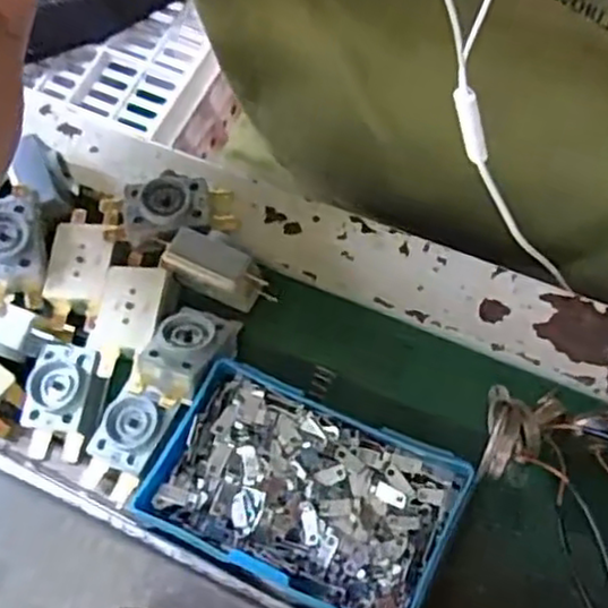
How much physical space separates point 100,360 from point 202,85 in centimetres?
40.1

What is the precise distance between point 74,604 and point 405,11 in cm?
25.3

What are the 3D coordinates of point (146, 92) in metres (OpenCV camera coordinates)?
(-0.138, -0.187, 0.700)

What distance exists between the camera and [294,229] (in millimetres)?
357

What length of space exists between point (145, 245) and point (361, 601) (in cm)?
18.3

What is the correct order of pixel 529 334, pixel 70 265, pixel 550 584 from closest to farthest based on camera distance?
pixel 550 584 → pixel 529 334 → pixel 70 265

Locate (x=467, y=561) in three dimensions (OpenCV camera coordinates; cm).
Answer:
(6.3, 9.9, 28.3)

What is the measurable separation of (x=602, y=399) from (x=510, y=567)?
0.08m

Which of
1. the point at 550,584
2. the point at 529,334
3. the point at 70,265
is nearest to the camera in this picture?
the point at 550,584

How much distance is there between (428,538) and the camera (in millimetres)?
278

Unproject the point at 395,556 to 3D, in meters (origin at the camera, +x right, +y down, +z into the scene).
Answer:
(0.034, 0.095, 0.278)

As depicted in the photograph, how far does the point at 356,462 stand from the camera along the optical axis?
0.30 metres

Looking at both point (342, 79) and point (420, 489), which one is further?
point (342, 79)

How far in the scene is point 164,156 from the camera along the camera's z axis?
0.39 meters

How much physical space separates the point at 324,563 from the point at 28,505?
11.5cm

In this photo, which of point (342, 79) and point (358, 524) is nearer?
point (358, 524)

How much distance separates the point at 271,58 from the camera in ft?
1.16

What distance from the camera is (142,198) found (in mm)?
347

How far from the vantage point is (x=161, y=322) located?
32.6 centimetres

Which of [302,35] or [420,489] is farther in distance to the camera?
[302,35]

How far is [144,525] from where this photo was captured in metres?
0.29

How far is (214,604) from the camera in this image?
270mm

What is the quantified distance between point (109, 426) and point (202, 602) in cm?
8.6
